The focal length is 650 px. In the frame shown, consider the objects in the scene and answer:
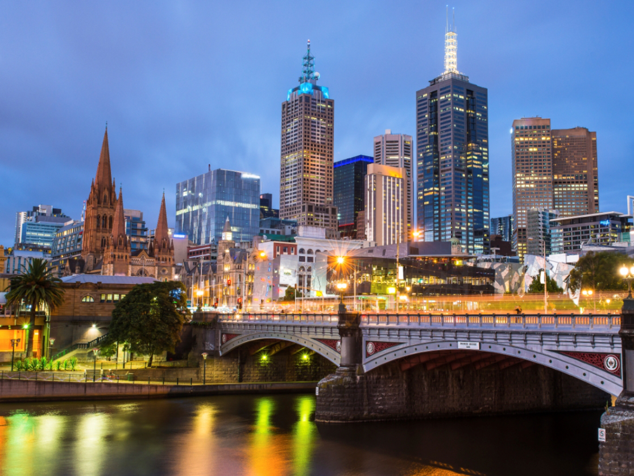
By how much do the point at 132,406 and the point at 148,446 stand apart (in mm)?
16542

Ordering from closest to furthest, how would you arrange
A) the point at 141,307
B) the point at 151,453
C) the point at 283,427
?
1. the point at 151,453
2. the point at 283,427
3. the point at 141,307

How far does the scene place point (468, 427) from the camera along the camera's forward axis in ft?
174

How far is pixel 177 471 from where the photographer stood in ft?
131

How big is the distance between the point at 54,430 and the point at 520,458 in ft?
114

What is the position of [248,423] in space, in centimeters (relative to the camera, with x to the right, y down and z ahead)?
(-583, 1585, 5510)

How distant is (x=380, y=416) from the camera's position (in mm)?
53413

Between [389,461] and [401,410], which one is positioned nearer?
[389,461]

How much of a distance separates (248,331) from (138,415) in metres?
18.0

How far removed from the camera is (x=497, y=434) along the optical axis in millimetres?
50927

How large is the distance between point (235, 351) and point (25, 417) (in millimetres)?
27850

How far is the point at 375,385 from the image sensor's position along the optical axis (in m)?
53.8

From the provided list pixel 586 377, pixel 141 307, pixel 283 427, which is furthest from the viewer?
pixel 141 307

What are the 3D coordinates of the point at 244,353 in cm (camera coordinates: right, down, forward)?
(-885, 1411, 7904)

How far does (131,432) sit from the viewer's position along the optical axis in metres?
50.5

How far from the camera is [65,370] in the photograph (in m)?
71.4

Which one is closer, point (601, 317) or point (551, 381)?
point (601, 317)

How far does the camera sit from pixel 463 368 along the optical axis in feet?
185

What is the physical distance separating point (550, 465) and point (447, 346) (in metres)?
9.72

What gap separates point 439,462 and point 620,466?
1269 centimetres

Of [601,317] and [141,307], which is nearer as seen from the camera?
[601,317]

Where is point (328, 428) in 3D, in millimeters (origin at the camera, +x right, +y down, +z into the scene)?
(890, 15085, 51409)

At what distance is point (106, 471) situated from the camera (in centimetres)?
3967
